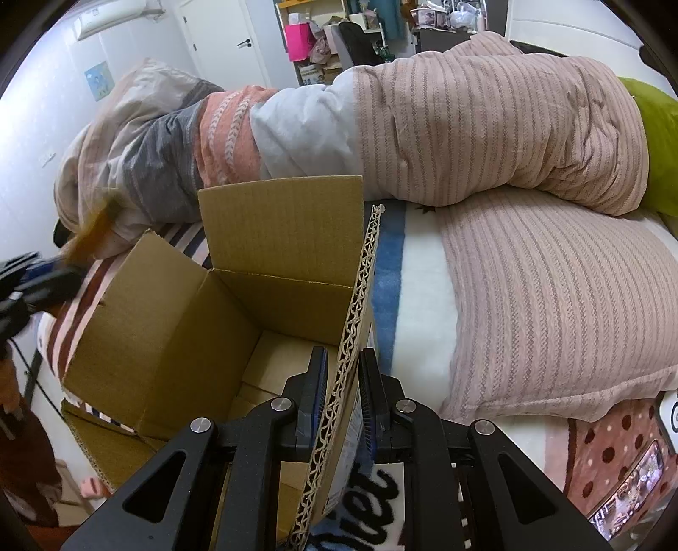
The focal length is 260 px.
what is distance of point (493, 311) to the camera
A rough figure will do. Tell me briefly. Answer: About 18 cm.
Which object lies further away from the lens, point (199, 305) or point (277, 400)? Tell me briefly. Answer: It would be point (199, 305).
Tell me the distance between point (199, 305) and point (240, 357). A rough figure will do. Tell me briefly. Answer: I'd say 8 cm.
